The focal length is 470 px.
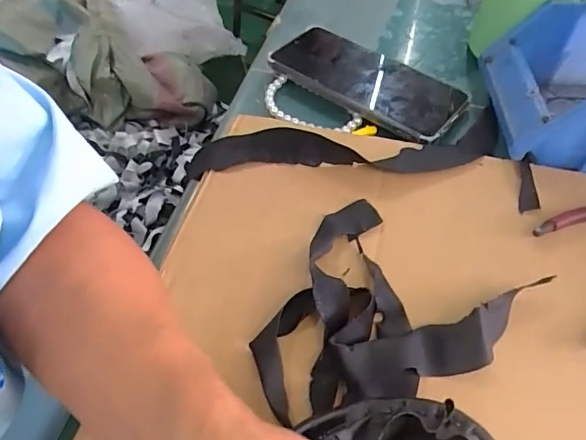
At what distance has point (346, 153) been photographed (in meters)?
0.332

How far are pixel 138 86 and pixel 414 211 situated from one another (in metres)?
1.115

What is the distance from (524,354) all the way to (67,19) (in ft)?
4.441

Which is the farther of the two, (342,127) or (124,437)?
(342,127)

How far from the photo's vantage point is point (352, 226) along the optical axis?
1.009 feet

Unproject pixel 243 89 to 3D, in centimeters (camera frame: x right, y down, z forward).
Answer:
(-4.3, -11.5, 41.1)

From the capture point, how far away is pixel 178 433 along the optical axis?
0.517 feet

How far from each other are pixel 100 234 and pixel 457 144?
26.5 centimetres

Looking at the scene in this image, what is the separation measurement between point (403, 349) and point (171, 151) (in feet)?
3.617

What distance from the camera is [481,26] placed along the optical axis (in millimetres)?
443

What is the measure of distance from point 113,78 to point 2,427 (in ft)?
3.886

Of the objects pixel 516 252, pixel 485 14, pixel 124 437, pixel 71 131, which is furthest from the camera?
pixel 485 14

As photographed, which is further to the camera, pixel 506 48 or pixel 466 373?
pixel 506 48

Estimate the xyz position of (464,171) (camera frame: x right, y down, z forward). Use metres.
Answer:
(0.123, -0.035, 0.338)

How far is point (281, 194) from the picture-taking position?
33.2cm

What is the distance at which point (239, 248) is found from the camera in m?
0.315

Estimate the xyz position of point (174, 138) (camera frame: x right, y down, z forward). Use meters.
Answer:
(-0.328, -0.225, 1.294)

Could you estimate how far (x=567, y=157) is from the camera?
1.101ft

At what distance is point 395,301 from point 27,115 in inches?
8.54

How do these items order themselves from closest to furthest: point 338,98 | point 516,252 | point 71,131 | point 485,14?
point 71,131, point 516,252, point 338,98, point 485,14

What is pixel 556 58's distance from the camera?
393 mm

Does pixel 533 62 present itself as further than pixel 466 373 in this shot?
Yes

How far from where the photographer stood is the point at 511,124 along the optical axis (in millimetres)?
337
